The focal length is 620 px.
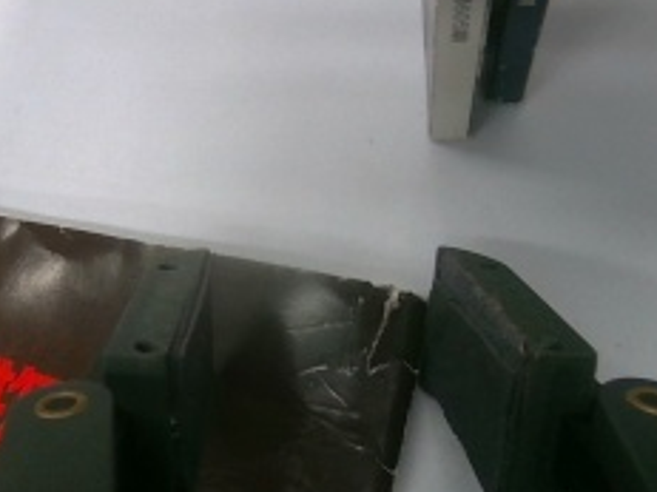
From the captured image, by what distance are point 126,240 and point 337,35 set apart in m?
0.067

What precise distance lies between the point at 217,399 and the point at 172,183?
5.9cm

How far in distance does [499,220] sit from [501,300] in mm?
44

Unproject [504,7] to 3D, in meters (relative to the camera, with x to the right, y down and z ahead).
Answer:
(0.029, -0.040, 0.108)

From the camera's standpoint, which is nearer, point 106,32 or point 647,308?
point 647,308

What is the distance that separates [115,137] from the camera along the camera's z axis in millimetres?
146

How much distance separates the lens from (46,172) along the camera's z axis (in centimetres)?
14.6

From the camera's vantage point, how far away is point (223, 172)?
0.449ft

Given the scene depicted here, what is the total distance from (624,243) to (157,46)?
11.5 cm

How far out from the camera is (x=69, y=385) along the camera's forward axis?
68 mm

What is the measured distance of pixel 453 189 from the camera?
0.412 feet

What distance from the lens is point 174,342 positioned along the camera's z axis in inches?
2.83

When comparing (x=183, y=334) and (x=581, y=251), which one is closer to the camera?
(x=183, y=334)

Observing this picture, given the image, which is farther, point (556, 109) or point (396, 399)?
point (556, 109)

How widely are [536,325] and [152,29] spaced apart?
12.6 cm

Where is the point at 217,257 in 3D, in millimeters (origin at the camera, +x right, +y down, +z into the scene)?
(-23, 2, 124)

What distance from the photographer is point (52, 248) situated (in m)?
0.133

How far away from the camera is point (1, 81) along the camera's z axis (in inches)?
6.31

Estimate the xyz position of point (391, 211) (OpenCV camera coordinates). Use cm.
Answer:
(1.2, -0.7, 12.6)

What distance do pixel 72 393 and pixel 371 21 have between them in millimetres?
111

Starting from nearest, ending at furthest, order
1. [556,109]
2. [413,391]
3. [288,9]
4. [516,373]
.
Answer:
[516,373] → [413,391] → [556,109] → [288,9]

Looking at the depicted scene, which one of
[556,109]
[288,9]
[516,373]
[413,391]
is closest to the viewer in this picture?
[516,373]

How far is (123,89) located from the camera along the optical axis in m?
0.151
